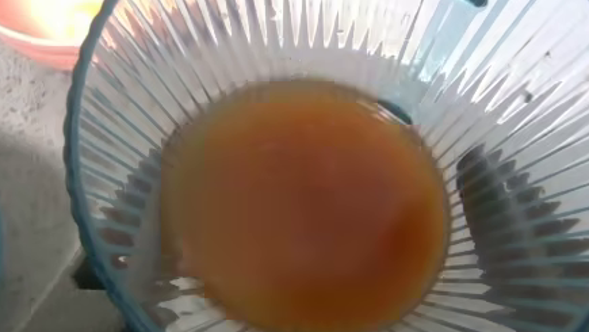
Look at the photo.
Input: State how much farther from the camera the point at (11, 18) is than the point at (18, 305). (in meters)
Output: 0.047
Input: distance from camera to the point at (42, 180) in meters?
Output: 0.293
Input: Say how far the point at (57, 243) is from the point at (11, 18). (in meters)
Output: 0.163
